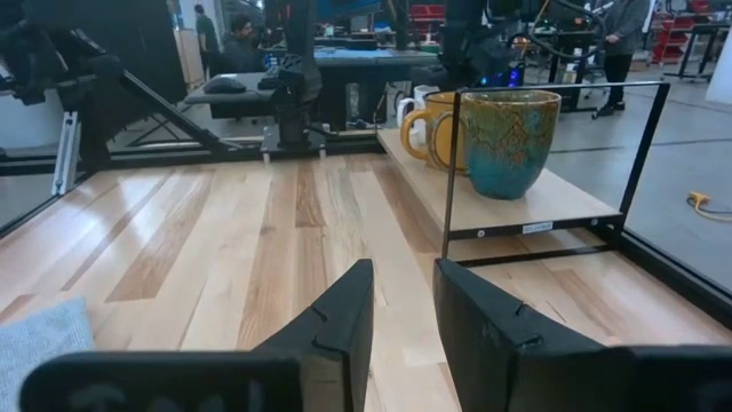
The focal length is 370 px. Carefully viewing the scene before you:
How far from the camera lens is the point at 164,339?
0.31 m

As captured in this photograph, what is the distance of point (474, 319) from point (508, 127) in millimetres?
353

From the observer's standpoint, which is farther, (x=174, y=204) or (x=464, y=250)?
(x=174, y=204)

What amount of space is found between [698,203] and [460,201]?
296.3cm

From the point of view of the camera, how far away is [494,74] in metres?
0.56

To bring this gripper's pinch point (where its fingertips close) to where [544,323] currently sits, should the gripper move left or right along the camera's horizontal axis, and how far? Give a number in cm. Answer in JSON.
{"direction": "right", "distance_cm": 2.1}

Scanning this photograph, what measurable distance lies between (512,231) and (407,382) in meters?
0.20

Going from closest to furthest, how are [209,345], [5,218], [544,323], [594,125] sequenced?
[544,323] → [209,345] → [5,218] → [594,125]

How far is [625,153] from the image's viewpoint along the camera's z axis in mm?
3378

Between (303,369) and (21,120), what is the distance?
184.10 inches

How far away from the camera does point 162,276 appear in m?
0.39

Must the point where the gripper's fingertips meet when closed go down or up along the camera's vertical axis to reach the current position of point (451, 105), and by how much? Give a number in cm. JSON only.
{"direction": "up", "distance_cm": 14.7}

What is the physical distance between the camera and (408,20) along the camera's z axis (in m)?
1.49

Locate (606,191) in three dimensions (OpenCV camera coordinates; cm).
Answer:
(172.7, -11.7, 265.6)

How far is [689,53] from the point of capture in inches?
192.69

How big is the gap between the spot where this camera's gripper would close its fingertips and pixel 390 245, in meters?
0.33

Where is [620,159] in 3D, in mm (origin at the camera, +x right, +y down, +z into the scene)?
(2223, -424, 3230)

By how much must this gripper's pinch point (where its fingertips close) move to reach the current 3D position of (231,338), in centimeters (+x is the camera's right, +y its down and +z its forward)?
(-12.4, 9.0, 20.0)

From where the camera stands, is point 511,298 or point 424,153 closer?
point 511,298

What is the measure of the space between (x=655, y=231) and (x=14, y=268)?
275.3 centimetres

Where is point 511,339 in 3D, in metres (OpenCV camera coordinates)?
(0.024, 0.022, 0.061)

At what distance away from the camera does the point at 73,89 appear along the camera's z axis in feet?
2.06

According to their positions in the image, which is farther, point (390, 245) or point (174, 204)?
point (174, 204)

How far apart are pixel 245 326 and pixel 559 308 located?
28.0 cm

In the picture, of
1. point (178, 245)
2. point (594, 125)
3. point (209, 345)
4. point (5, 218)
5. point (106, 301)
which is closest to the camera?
point (209, 345)

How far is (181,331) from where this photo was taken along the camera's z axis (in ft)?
1.04

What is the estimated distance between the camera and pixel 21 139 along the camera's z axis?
3.41 metres
